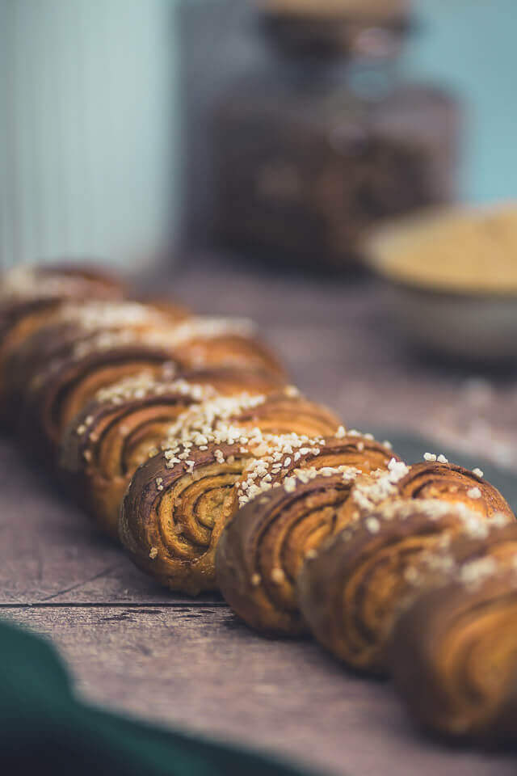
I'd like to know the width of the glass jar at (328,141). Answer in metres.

0.153 m

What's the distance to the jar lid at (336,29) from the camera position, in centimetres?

82.9 cm

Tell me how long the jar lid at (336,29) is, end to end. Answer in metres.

0.076 m

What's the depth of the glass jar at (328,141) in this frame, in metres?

0.837 m

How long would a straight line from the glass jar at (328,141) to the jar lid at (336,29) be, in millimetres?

58 mm

